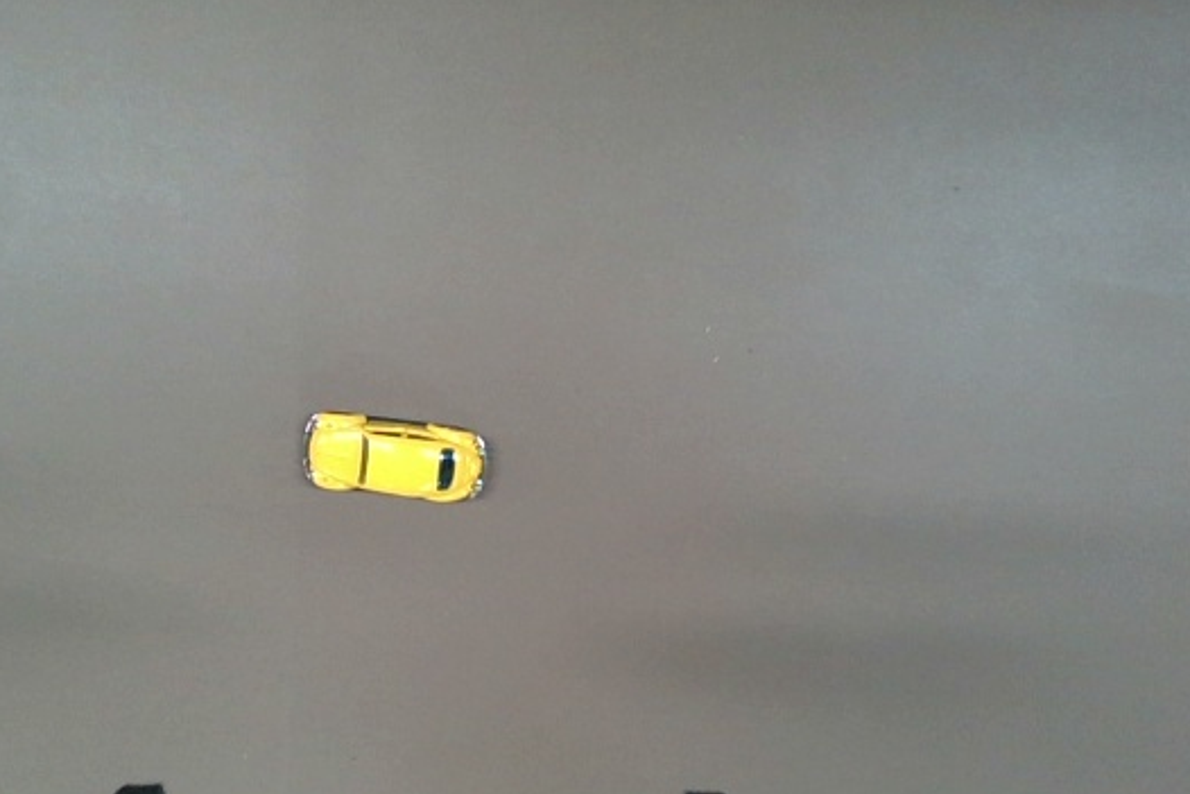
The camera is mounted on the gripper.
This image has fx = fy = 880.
1. Find the true width of the yellow beetle car.
A) 78 mm
B) 26 mm
C) 45 mm
C
2. Need to know how long the yellow beetle car is before moving on.
A) 13 mm
B) 26 mm
C) 109 mm
D) 53 mm
C
